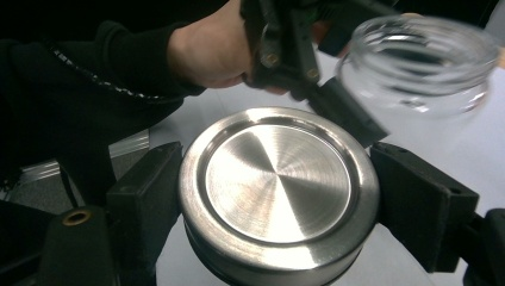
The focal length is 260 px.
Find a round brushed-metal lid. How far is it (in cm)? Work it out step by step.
Location: (278, 191)
Opposite edges: (180, 196), (379, 196)
Span in pixels = 379 - 180 = 199 px
True span: about 6.1 cm
Depth = focal length * true span / span in pixels = 260 * 6.1 / 199 = 8.0 cm
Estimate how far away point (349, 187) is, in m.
0.08
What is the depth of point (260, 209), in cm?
7.7
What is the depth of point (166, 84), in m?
0.23
